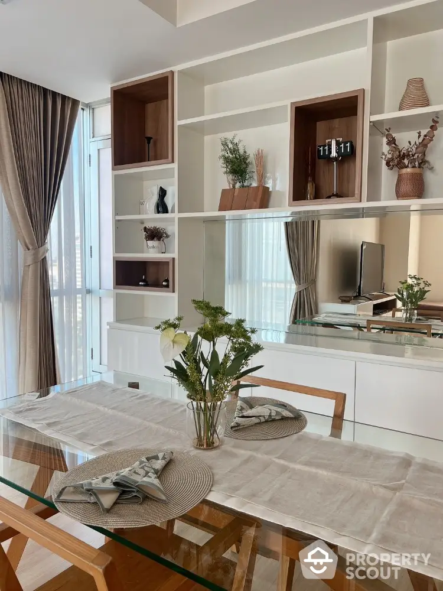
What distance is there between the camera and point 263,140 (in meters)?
3.09

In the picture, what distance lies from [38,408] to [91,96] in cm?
271

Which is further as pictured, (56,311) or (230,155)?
(56,311)

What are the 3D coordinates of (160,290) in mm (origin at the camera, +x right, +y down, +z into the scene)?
(-427, -35, 3240)

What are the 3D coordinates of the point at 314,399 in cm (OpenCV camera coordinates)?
(52, 58, 260)

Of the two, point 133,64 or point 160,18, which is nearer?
point 160,18

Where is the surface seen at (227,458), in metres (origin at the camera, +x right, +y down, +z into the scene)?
(0.02, 0.48, 1.35)

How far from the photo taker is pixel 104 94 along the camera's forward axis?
355cm

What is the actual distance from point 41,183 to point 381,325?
2.62m

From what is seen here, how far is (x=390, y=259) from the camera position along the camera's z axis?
8.71 feet

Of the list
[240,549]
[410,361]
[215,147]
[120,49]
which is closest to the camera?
[240,549]

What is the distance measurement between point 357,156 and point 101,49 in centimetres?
165

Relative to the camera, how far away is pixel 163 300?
364 centimetres

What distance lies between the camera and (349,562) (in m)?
0.93

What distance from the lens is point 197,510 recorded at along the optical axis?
1103 mm

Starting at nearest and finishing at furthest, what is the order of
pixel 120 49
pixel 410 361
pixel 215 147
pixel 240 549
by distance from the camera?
pixel 240 549
pixel 410 361
pixel 120 49
pixel 215 147

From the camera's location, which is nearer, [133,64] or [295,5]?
[295,5]

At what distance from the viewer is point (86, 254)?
13.3 feet

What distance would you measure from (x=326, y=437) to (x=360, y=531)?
51 cm

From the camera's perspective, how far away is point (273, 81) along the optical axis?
9.88ft

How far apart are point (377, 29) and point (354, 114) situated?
0.45 meters

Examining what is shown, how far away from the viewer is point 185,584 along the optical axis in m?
1.26

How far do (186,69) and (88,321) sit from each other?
2.25 metres
